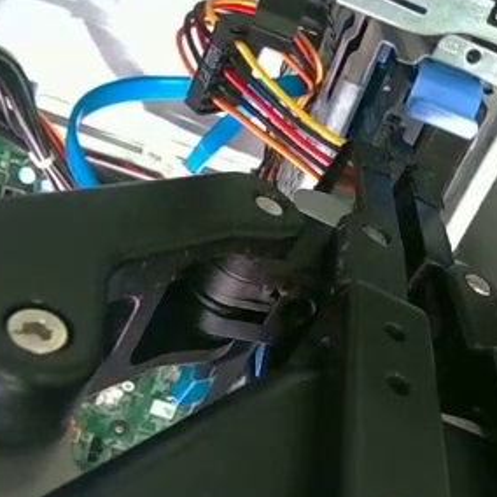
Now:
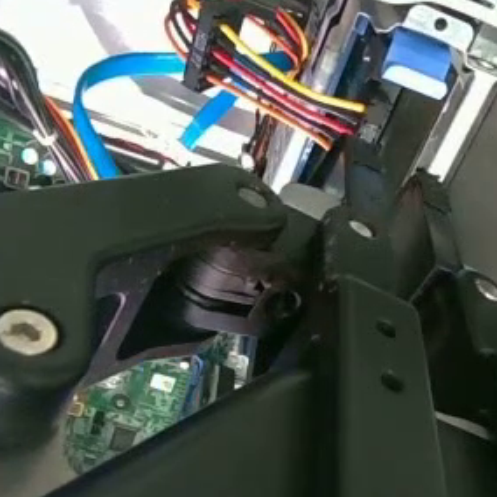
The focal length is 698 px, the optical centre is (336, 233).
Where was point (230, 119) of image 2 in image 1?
[240, 141]
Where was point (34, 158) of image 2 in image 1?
[31, 177]
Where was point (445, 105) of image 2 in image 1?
[473, 143]
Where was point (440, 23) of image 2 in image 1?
[472, 55]
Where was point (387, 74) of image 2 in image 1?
[411, 110]
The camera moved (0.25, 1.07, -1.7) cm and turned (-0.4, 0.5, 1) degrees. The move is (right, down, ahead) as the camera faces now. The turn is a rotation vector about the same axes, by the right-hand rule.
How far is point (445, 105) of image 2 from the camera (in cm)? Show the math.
In image 1: (473, 143)
Lens distortion: small
Corrected for the turn = (473, 143) rotated by (0.4, -0.5, -1) degrees = (465, 136)
Disparity in y = 136 − 105 = 31 px
Pixels from centre = 136 − 233 = -97 px
Depth = (focal length × move down − pixels from centre × move ahead) / disparity = (698 × 1.07 − (-97) × (-1.7)) / 31 = (746.86 − 164.9) / 31 = 581.96 / 31 = 18.8 cm
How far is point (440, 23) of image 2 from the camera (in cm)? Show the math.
In image 1: (472, 55)
Lens distortion: small
Corrected for the turn = (472, 55) rotated by (0.4, -0.5, -1) degrees = (463, 48)
Disparity in y = 48 − 23 = 25 px
Pixels from centre = 48 − 233 = -185 px
Depth = (focal length × move down − pixels from centre × move ahead) / disparity = (698 × 1.07 − (-185) × (-1.7)) / 25 = (746.86 − 314.5) / 25 = 432.36 / 25 = 17.3 cm
